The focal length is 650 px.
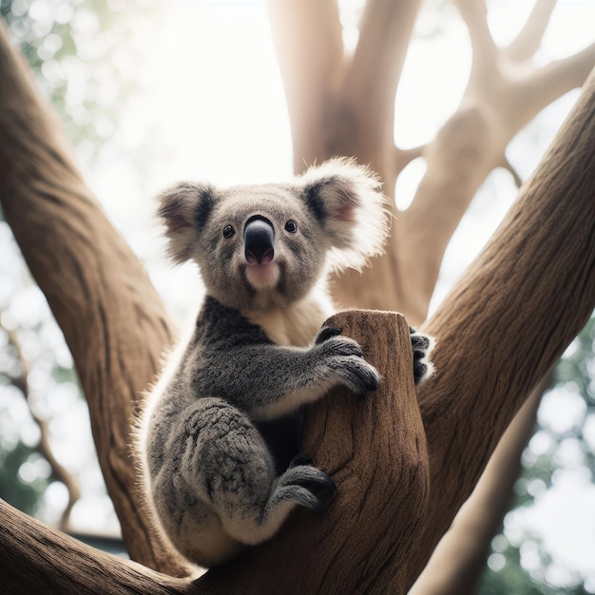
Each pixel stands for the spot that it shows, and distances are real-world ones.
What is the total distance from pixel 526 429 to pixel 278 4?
3.44 m

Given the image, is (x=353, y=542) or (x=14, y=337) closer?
(x=353, y=542)

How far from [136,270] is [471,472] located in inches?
90.4

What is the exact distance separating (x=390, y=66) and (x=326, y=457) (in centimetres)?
308

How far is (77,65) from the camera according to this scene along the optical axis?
5.66 m

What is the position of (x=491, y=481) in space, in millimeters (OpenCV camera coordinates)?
(1417, 1341, 4727)

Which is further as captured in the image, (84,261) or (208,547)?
(84,261)

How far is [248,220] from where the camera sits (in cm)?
252

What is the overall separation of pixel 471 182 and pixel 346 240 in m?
1.86

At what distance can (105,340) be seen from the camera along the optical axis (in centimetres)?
362

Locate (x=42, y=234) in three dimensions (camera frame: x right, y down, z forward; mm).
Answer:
(-1577, -391, 4008)

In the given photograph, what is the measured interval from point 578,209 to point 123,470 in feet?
8.17

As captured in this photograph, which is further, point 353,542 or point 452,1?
point 452,1

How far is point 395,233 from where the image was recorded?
430 centimetres

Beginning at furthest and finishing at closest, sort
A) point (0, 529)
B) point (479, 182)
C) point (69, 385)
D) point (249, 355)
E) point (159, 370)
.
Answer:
1. point (69, 385)
2. point (479, 182)
3. point (159, 370)
4. point (249, 355)
5. point (0, 529)

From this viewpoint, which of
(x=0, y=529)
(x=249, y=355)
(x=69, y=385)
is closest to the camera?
(x=0, y=529)

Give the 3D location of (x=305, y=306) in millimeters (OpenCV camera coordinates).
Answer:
(36, 40, 2887)

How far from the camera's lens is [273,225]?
8.35 feet

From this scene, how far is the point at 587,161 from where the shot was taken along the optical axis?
8.85ft

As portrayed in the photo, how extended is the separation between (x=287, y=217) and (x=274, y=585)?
4.57 ft

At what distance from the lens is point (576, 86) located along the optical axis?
473cm

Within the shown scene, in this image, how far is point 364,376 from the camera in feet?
6.66

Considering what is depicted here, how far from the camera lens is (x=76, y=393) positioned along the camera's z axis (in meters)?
6.39
